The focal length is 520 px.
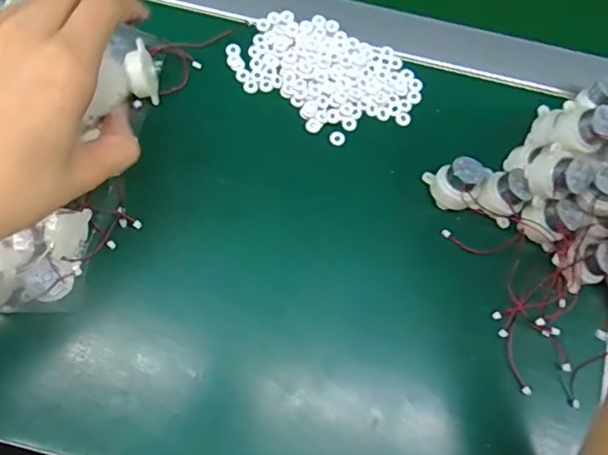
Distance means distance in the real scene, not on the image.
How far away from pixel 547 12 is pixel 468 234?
2.025ft

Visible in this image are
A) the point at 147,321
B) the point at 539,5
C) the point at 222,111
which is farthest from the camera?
the point at 539,5

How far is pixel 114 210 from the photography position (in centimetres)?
35.7

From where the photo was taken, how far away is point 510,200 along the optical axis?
0.387m

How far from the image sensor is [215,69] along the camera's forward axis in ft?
1.323

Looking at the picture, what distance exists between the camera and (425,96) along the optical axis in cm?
42.9

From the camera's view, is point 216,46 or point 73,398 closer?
point 73,398

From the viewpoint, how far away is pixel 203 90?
39.8 centimetres

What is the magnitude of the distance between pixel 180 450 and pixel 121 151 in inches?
8.15

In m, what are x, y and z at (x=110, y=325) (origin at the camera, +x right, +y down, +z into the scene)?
(-0.139, 0.070, 0.351)

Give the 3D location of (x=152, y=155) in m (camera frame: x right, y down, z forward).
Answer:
(-0.113, -0.053, 0.377)

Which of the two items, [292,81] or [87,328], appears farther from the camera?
[292,81]

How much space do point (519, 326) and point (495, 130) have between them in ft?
0.483

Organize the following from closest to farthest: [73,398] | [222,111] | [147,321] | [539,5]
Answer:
[73,398]
[147,321]
[222,111]
[539,5]

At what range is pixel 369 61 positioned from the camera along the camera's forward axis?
0.425m

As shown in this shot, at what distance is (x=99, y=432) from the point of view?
1.044 feet

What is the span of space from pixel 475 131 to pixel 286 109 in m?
0.143

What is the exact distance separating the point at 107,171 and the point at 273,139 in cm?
15.9

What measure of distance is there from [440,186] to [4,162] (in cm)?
28.8

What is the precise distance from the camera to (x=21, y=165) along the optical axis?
217mm

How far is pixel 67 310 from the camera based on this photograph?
340 mm

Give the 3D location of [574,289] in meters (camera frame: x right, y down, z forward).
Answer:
(0.182, 0.045, 0.386)

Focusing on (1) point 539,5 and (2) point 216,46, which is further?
(1) point 539,5
